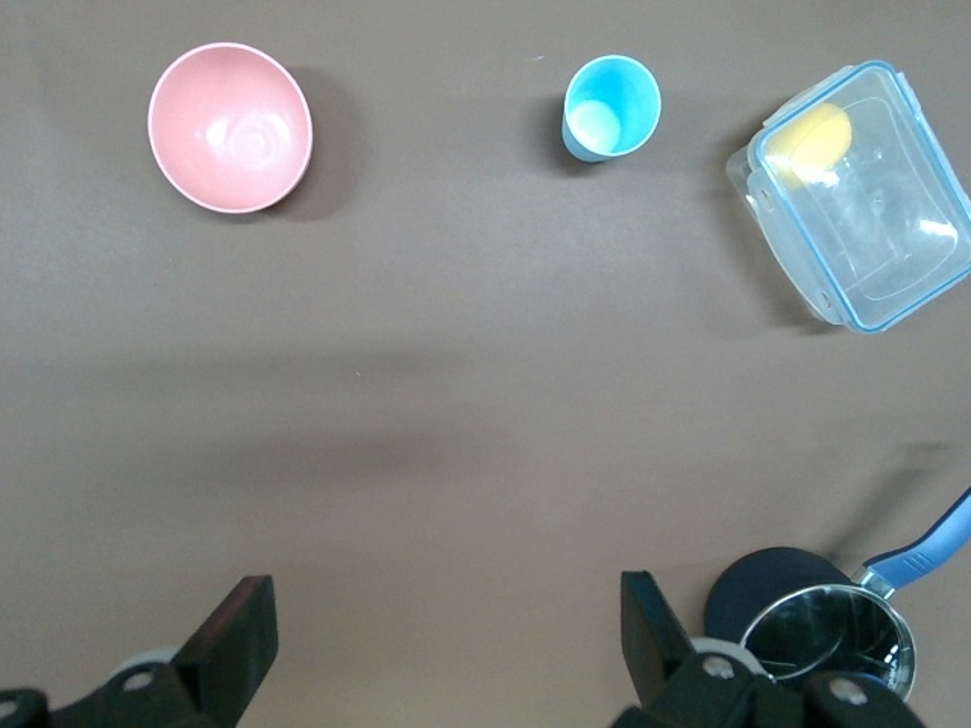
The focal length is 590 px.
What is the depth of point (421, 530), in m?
0.59
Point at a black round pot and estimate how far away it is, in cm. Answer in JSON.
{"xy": [789, 599], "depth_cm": 52.8}
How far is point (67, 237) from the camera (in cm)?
53.8
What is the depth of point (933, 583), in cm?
61.4
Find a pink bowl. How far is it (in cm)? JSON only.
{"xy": [229, 128], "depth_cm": 51.7}
